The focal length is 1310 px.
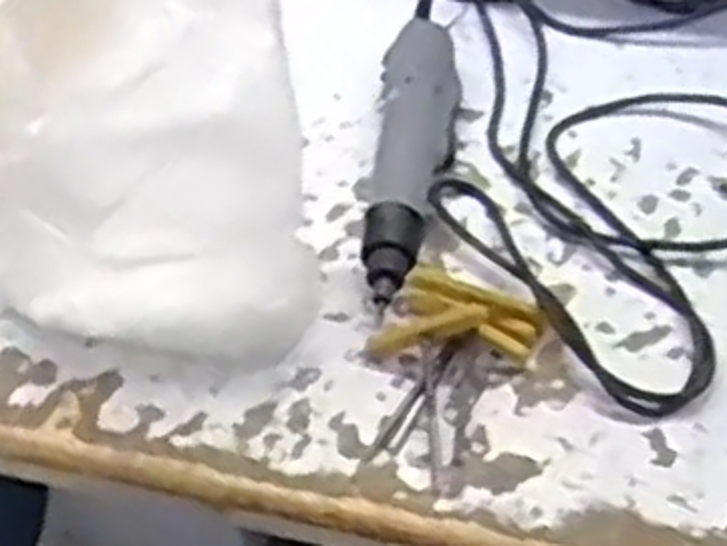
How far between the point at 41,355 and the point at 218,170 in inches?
5.91

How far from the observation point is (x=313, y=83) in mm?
825

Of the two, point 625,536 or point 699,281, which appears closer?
point 625,536

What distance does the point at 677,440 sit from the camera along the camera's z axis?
60.4cm

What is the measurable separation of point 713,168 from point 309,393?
0.256m

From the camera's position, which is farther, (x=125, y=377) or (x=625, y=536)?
(x=125, y=377)

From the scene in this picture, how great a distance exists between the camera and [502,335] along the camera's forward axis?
2.102ft

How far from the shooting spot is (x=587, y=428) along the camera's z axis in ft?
2.023

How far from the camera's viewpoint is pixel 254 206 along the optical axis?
0.653 metres

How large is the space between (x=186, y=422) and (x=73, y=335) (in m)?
0.078

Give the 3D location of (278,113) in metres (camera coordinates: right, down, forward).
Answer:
(-0.041, -0.078, 0.649)

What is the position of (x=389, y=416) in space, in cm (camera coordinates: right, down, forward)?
(1.3, 6.9, 63.6)

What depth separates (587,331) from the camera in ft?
2.166

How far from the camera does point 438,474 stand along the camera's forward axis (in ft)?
2.019

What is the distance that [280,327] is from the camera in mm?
655

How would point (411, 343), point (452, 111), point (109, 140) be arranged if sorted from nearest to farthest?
point (109, 140)
point (411, 343)
point (452, 111)

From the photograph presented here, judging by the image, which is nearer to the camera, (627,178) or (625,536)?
(625,536)

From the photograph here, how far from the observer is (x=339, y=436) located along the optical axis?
633 millimetres

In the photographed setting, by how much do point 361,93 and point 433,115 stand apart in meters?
0.061

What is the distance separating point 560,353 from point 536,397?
25 mm

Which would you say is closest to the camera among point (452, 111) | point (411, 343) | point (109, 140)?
point (109, 140)

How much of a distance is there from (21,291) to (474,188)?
0.243 m

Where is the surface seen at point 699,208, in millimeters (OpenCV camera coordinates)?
(181, -35, 696)
